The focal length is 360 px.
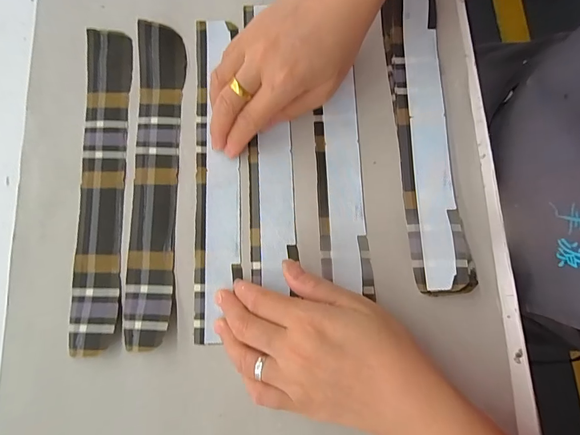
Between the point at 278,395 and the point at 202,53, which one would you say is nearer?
the point at 278,395

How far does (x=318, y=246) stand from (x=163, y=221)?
0.401 feet

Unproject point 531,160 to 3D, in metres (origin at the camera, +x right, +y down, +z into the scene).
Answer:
(0.167, -0.039, 0.245)

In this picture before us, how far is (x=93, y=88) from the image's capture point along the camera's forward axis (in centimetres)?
29.9

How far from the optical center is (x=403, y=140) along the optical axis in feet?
0.911

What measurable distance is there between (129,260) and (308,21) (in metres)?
0.213

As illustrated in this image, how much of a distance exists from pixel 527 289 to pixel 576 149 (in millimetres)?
96

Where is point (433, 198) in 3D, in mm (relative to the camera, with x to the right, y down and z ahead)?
(107, -14, 265)

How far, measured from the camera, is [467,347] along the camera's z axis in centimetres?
25.1

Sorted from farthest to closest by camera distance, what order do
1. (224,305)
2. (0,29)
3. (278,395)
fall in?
1. (0,29)
2. (224,305)
3. (278,395)

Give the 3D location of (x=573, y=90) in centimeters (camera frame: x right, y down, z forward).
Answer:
(16.7, -7.5, 21.0)

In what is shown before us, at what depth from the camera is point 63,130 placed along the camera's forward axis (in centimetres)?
29.2

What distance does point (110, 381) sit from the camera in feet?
0.850

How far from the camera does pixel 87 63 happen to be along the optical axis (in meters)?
0.301

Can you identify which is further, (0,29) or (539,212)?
(0,29)

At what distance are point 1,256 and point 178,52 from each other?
0.216 meters

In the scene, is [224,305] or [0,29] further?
[0,29]

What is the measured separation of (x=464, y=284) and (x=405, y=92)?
0.499 feet

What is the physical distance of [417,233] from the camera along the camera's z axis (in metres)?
0.262

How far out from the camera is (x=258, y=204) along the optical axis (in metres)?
0.280

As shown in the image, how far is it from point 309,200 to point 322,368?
0.124 m

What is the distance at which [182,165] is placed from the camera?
286 millimetres

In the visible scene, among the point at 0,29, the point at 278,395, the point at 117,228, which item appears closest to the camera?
the point at 278,395
